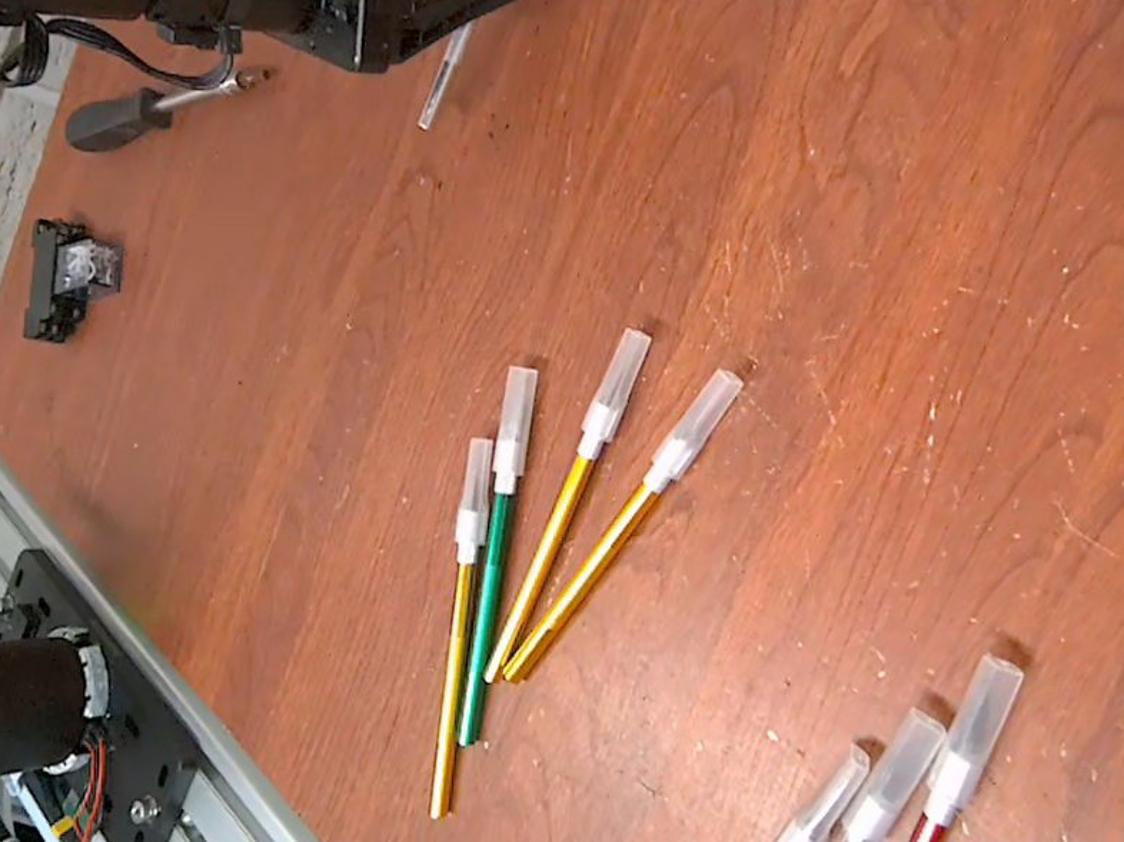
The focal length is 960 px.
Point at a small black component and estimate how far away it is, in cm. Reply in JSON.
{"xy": [80, 263], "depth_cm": 57.3}
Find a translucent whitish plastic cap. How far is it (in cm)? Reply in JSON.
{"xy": [718, 395], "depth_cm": 33.5}
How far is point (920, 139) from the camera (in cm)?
31.4
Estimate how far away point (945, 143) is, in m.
0.309
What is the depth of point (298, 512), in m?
0.461
